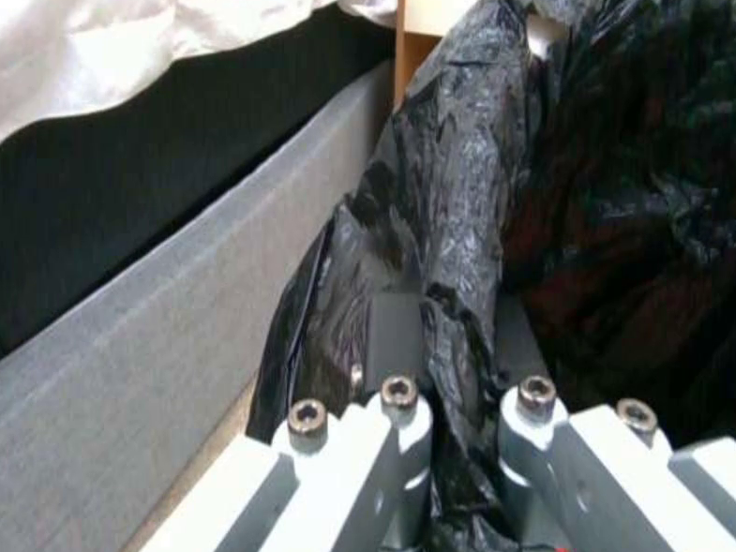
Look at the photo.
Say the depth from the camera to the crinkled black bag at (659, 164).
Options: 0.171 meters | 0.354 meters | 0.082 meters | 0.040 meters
0.171 meters

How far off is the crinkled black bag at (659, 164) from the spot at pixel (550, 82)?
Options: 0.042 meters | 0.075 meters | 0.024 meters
0.075 meters

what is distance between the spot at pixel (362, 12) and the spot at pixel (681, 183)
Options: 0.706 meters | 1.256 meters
0.706 meters

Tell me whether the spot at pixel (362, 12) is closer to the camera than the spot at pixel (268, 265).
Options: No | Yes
No

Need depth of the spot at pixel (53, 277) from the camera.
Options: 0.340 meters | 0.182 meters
0.340 meters

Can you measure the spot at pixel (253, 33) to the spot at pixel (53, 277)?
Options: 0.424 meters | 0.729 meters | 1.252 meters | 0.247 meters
0.247 meters

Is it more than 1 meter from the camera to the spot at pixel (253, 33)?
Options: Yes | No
No

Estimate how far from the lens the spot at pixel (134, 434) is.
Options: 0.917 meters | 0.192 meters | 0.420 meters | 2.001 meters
0.420 meters

